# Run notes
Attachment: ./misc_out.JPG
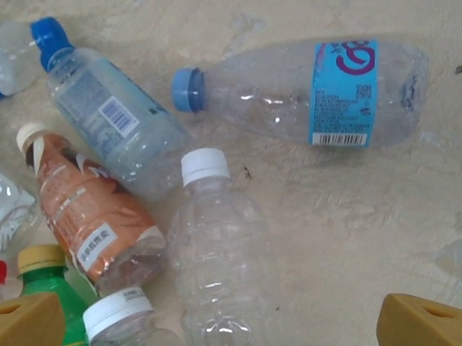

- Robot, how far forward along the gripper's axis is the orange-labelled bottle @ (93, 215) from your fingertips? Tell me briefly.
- That'd be 11.7 centimetres.
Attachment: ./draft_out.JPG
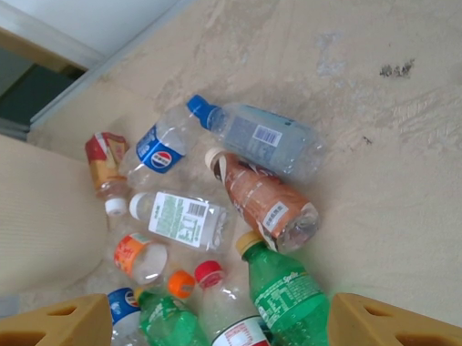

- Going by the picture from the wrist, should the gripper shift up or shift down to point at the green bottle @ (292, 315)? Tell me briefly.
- Down, in the camera frame.
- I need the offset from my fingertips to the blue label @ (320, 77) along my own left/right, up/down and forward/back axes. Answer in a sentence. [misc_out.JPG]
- 5.9 centimetres to the right, 3.1 centimetres up and 15.0 centimetres forward to get there.
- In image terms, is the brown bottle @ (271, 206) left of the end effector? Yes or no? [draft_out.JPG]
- no
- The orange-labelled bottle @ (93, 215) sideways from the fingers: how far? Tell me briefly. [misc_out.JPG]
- My estimate is 7.8 centimetres to the left.
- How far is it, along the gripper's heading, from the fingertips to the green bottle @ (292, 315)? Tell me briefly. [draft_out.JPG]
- About 15.7 centimetres.
